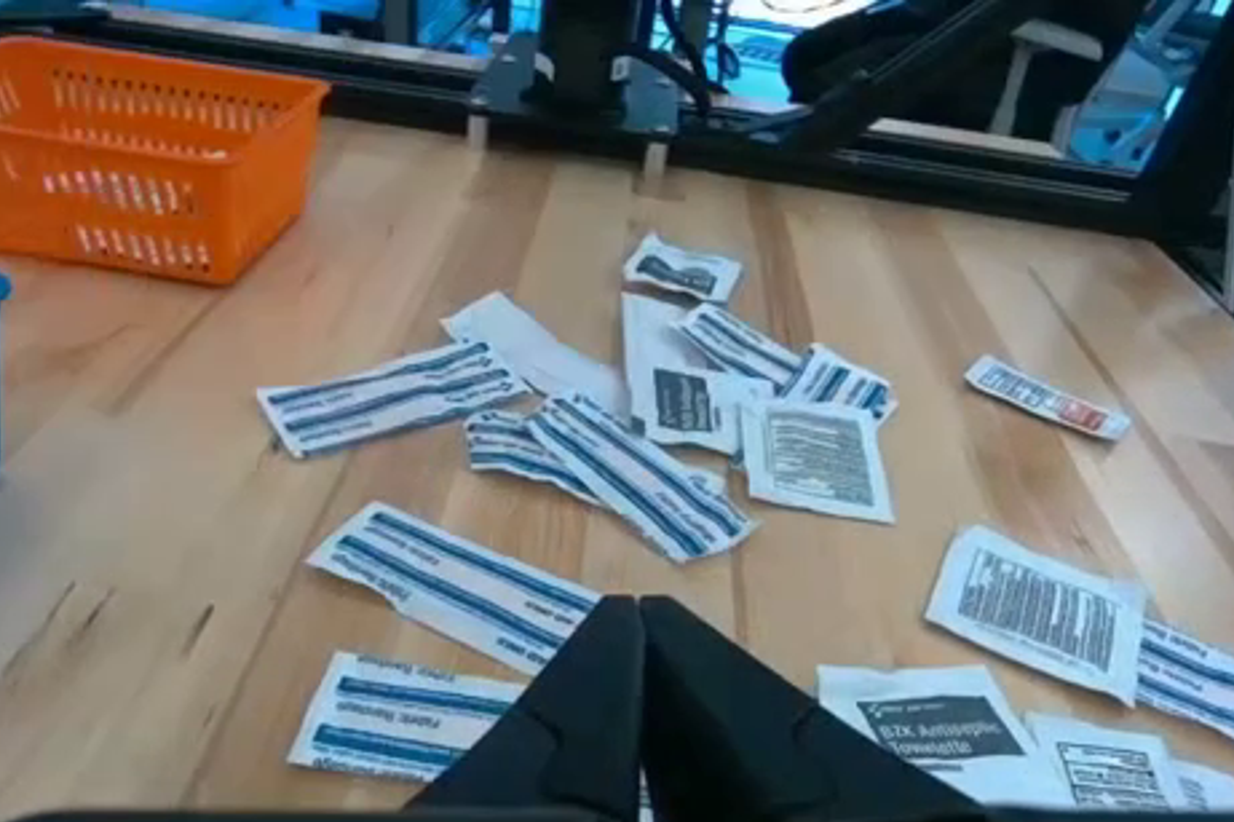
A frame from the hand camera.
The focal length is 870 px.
the blue-striped white packet at 512,611 or the thin white packet at 809,440 nearer to camera -> Closer: the blue-striped white packet
Let's figure out how wide the thin white packet at 809,440 is. -> About 4.9 centimeters.
